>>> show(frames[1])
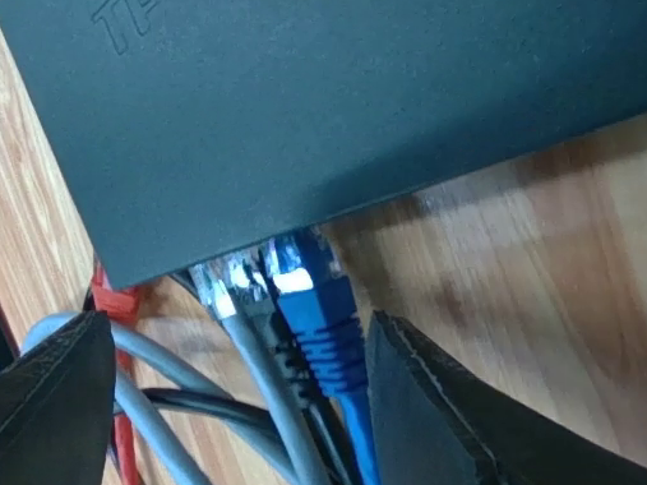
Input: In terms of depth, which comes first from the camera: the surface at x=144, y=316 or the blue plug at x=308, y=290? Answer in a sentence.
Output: Weighing the surface at x=144, y=316 against the blue plug at x=308, y=290 for camera distance, the nearer is the blue plug at x=308, y=290.
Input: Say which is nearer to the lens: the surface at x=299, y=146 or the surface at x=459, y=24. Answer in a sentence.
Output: The surface at x=299, y=146 and the surface at x=459, y=24 differ in depth, and the closer of them is the surface at x=459, y=24.
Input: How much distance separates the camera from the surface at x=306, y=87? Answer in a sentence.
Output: The surface at x=306, y=87 lies at roughly 0.126 m from the camera.
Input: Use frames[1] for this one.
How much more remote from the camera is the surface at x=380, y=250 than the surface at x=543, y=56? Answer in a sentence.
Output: The range offset of the surface at x=380, y=250 beyond the surface at x=543, y=56 is 0.068 m.
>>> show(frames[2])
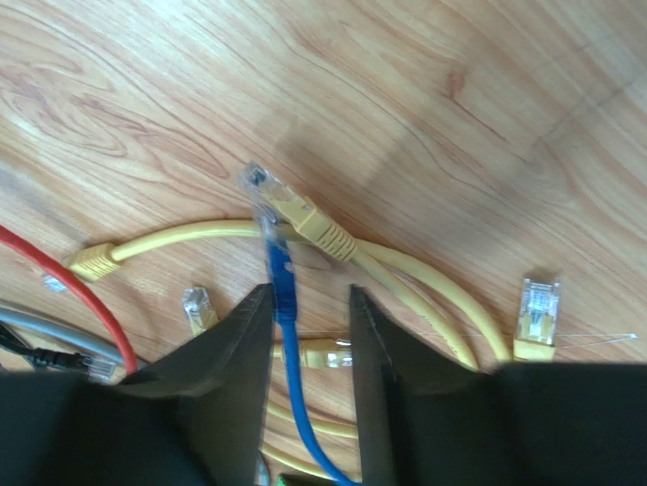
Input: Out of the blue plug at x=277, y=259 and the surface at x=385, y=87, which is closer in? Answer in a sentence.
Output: Out of the blue plug at x=277, y=259 and the surface at x=385, y=87, closest to the camera is the surface at x=385, y=87.
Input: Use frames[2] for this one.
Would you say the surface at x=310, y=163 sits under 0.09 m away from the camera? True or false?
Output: False
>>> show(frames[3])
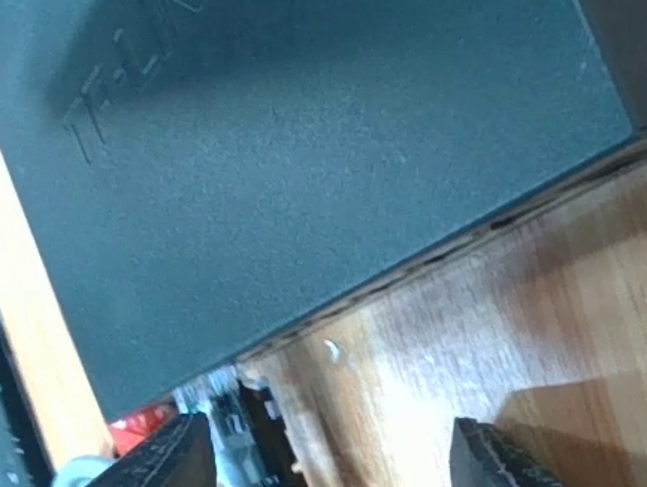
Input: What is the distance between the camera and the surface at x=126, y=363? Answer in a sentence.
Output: In camera coordinates, the surface at x=126, y=363 has a depth of 0.190 m.
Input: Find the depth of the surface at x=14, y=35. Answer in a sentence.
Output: From the viewpoint of this photo, the surface at x=14, y=35 is 0.192 m away.
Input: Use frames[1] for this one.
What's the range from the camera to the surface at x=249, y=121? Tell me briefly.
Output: The surface at x=249, y=121 is at a depth of 0.138 m.
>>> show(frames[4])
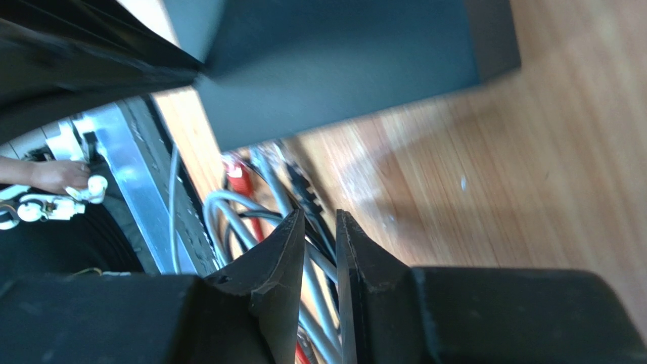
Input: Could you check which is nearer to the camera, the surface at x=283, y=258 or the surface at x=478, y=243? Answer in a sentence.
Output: Of the surface at x=283, y=258 and the surface at x=478, y=243, the camera is closer to the surface at x=283, y=258.
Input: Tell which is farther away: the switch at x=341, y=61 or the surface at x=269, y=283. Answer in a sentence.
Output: Comparing the surface at x=269, y=283 and the switch at x=341, y=61, the more distant object is the switch at x=341, y=61.
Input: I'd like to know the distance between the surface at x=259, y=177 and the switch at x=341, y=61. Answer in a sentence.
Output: Between the surface at x=259, y=177 and the switch at x=341, y=61, the distance is 0.136 m.
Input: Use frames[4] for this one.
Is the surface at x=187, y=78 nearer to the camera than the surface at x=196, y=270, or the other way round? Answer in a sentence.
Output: For the surface at x=196, y=270 versus the surface at x=187, y=78, closer to the camera is the surface at x=187, y=78.
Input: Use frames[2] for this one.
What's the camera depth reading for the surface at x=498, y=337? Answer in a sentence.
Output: The camera is separated from the surface at x=498, y=337 by 0.171 m.
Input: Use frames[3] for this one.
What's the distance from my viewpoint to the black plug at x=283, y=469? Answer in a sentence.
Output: The distance from the camera to the black plug at x=283, y=469 is 0.186 m.
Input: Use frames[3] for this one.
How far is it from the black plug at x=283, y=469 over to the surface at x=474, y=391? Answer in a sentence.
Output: The 3D distance between the black plug at x=283, y=469 and the surface at x=474, y=391 comes to 0.054 m.
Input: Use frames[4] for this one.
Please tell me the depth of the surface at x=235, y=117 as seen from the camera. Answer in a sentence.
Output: From the lens, the surface at x=235, y=117 is about 0.165 m away.
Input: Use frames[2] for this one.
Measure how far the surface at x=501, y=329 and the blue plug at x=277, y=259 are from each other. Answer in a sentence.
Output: distance from the surface at x=501, y=329 to the blue plug at x=277, y=259 is roughly 0.092 m
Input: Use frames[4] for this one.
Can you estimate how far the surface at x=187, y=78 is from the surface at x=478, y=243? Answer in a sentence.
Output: The distance from the surface at x=478, y=243 to the surface at x=187, y=78 is 0.148 m.
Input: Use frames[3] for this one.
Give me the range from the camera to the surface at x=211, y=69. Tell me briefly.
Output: The scene depth at the surface at x=211, y=69 is 0.136 m.
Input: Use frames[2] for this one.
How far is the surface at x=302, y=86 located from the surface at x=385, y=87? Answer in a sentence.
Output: The surface at x=302, y=86 and the surface at x=385, y=87 are 0.023 m apart.
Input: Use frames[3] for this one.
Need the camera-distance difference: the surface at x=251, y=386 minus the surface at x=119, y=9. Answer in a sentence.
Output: Behind the surface at x=119, y=9, at a greater camera distance, sits the surface at x=251, y=386, by 0.045 m.
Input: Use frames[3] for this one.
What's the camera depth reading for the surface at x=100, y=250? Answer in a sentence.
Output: The z-distance from the camera to the surface at x=100, y=250 is 0.185 m.
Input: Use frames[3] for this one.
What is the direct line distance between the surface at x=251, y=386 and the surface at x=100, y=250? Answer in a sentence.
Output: From the surface at x=251, y=386 to the surface at x=100, y=250 it is 0.041 m.
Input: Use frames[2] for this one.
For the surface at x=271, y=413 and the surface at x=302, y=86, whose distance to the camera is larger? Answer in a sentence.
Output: Of the pair the surface at x=271, y=413 and the surface at x=302, y=86, the one farther out is the surface at x=271, y=413.
